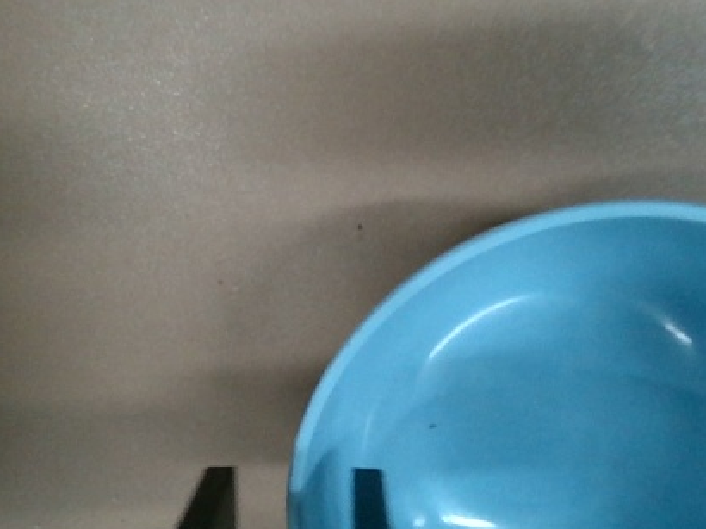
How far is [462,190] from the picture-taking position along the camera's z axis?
177 millimetres

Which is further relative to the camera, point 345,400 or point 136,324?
point 136,324

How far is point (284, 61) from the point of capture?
6.67 inches

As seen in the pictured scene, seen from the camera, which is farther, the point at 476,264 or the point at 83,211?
the point at 83,211

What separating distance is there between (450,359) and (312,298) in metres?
0.041

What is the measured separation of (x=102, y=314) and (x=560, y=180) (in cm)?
13.0

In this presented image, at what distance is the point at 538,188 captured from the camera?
0.580ft

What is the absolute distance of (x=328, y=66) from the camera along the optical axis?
0.170 metres

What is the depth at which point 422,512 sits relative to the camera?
0.591 feet

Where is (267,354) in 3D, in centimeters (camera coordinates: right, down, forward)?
(-2.4, 2.5, 18.8)

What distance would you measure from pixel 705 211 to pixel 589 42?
0.205 ft

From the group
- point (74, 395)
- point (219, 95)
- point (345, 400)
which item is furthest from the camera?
point (74, 395)

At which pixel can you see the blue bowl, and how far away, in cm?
(605, 431), 17.8 cm

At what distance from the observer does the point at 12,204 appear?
178 millimetres

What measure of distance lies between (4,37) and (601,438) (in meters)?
0.188

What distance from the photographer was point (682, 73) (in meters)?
0.170

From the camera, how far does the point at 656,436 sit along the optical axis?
0.177m

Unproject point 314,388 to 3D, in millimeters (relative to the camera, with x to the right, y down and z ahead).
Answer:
(-11, 36, 190)
